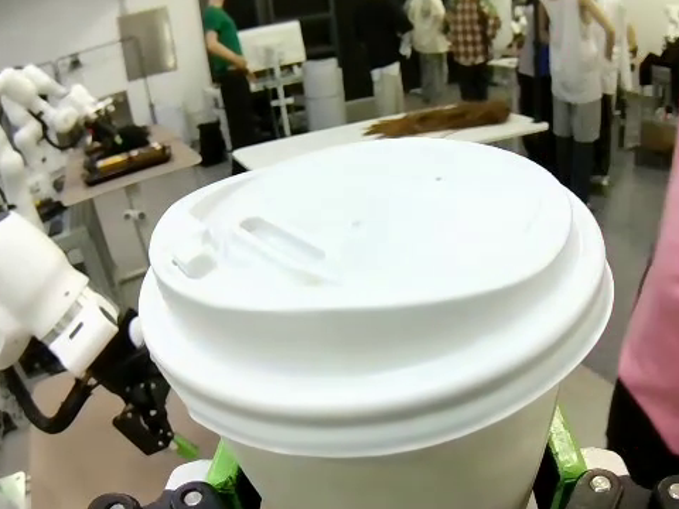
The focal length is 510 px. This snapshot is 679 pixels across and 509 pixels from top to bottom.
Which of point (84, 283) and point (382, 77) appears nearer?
point (84, 283)

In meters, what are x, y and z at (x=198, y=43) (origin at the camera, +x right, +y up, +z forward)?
(-1.752, 2.610, 5.854)

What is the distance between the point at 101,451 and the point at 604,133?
356.2 centimetres

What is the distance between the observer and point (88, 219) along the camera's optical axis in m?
2.188

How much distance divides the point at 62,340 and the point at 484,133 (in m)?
1.747

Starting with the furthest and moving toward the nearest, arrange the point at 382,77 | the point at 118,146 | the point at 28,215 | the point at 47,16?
the point at 47,16, the point at 382,77, the point at 118,146, the point at 28,215

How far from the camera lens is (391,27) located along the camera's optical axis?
424.7 cm

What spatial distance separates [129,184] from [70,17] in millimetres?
4592

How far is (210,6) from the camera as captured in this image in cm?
392.7

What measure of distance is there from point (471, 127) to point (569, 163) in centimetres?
139.2

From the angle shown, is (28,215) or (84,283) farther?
(28,215)

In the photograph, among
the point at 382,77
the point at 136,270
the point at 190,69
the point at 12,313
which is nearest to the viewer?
the point at 12,313

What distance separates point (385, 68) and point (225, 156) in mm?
1821

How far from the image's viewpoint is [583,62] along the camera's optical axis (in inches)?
103.58

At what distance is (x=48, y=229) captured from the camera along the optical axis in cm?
199.6

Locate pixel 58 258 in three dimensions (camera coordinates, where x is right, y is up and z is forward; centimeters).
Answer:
(-29.4, -0.1, 48.5)

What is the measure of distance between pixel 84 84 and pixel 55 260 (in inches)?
234.48

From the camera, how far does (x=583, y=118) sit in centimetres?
281.0

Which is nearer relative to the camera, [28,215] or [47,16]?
[28,215]

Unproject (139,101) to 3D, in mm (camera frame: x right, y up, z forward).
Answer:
(-2437, 1870, 5769)

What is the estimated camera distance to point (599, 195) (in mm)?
3429

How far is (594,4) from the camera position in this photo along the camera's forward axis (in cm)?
245.8

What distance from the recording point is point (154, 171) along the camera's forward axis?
1.959 meters
